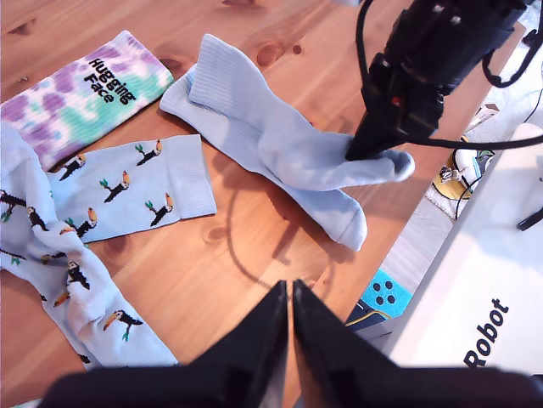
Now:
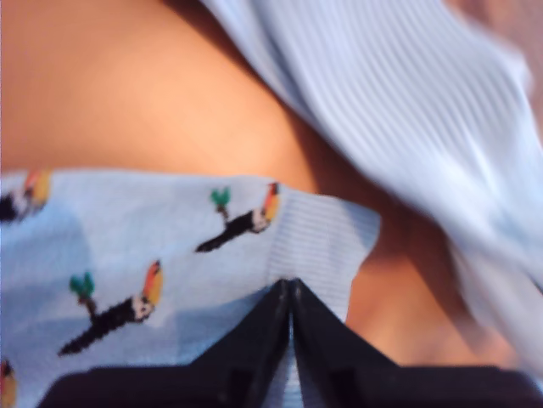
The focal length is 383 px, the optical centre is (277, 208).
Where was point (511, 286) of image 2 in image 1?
[311, 206]
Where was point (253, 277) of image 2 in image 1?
[206, 209]
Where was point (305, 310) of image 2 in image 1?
on the gripper
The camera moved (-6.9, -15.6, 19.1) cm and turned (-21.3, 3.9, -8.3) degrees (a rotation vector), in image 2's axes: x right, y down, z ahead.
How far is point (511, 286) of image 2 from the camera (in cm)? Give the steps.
Match in image 1: (311, 206)
Lens distortion: small
With the camera's turn undone = (311, 206) rotated by (21.3, -3.9, 8.3) degrees = (297, 61)
Disparity in y = 61 - 286 = -225 px
Pixels from centre = 61 - 208 = -147 px
Depth = (focal length × move down - pixels from centre × move ahead) / disparity = (383 × (-15.6) - (-147) × 19.1) / (-225) = (-5974.8 - (-2807.7)) / (-225) = -3167.1 / (-225) = 14.1 cm
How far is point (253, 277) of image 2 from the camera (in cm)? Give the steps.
Match in image 1: (206, 209)
Lens distortion: small
With the camera's turn undone = (206, 209) rotated by (21.3, -3.9, 8.3) degrees = (183, 45)
Disparity in y = 45 - 277 = -232 px
Pixels from centre = 45 - 208 = -163 px
Depth = (focal length × move down - pixels from centre × move ahead) / disparity = (383 × (-15.6) - (-163) × 19.1) / (-232) = (-5974.8 - (-3113.3)) / (-232) = -2861.5 / (-232) = 12.3 cm
